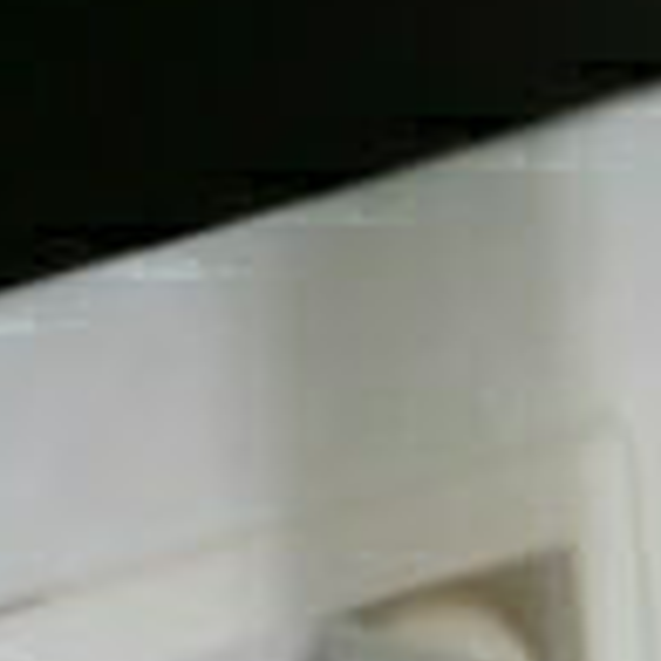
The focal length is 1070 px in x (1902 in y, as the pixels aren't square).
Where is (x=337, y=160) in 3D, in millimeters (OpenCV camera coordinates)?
(1, -13, 151)

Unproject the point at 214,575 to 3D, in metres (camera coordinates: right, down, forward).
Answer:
(-0.013, 0.016, 0.125)

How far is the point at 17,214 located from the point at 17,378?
0.032 meters

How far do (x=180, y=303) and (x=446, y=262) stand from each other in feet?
0.100

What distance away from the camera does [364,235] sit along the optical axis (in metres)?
0.123

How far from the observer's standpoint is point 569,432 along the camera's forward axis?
4.70 inches

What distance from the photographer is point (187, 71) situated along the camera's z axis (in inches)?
6.07

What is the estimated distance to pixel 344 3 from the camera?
0.152 meters

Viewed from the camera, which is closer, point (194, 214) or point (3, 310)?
point (3, 310)

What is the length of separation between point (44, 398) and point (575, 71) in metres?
0.074

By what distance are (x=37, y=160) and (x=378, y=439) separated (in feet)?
0.201

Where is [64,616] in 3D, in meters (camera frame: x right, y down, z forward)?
(-0.030, 0.019, 0.127)

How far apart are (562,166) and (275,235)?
0.033m

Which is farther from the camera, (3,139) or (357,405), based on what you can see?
(3,139)

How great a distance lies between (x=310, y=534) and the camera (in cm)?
12.3

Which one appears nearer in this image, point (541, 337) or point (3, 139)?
point (541, 337)

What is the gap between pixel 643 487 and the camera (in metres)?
0.118

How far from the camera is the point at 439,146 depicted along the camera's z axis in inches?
5.88

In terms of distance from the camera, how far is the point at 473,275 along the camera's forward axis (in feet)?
0.398

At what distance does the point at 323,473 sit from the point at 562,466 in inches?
1.07

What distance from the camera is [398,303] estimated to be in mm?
122
